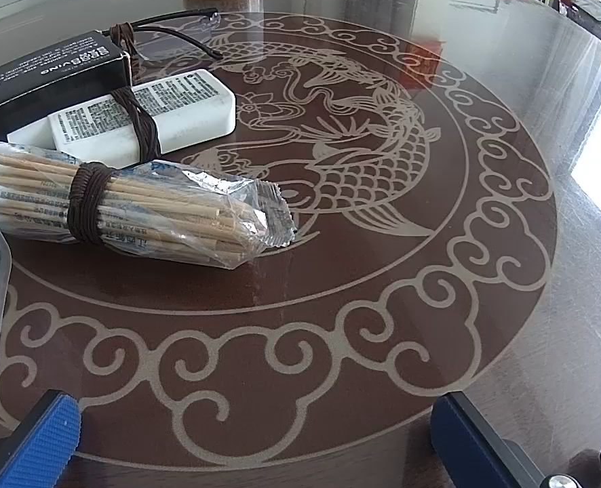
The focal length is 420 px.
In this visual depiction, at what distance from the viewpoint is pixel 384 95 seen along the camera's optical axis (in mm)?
233

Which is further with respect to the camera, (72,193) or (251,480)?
(72,193)

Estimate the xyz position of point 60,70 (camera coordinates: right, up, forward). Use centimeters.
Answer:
(-11.6, 9.0, 17.2)

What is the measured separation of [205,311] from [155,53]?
206 mm

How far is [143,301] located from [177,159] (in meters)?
0.07

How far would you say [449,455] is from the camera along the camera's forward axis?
0.315 ft

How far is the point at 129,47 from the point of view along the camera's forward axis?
0.24 m

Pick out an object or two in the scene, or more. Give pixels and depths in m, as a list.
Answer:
- round table (569, 186): 0.201 m
- white box (193, 114): 0.178 m
- black box (40, 78): 0.167 m

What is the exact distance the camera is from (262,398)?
0.12 m

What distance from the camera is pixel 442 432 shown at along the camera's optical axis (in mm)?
102

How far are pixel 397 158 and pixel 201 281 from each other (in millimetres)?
111

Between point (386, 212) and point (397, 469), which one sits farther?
point (386, 212)

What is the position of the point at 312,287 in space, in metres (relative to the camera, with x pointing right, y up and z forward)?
(0.004, -0.015, 0.142)

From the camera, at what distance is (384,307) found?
0.14m

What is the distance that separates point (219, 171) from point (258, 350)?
0.281 feet

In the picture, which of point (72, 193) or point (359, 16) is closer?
point (72, 193)

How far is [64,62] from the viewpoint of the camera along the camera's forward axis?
177 mm

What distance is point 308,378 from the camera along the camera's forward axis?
120 millimetres
